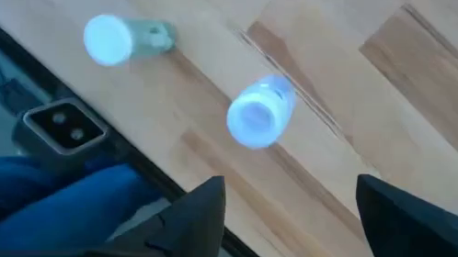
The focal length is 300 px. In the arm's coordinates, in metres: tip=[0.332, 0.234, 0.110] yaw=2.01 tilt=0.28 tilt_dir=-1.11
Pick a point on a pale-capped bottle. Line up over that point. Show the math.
Pale-capped bottle: at (260, 117)
Going straight down, the gripper lands at: (327, 107)
Error right in the picture ≈ -0.029 m
Error up in the picture ≈ 0.009 m, after correcting for the viewing angle (in raw pixels, the point is below the landing spot)
Picture right, in the arm's axes = (cos(yaw), sin(yaw)) = (cos(2.01), sin(2.01)) = (-0.425, 0.905)
Picture up, in the arm's axes = (-sin(yaw), cos(yaw)) = (-0.905, -0.425)
Move = error right * picture right + error up * picture up = -0.029 * (-0.425, 0.905) + 0.009 * (-0.905, -0.425) = (0.004, -0.030) m
Target = tip + move = (0.332, 0.234) + (0.004, -0.030) = (0.336, 0.204) m
Distance to move = sqrt(0.004^2 + (-0.030)^2) = 0.030 m
Lined up already (within 0.02 m)? 0.030 >= 0.02, so no
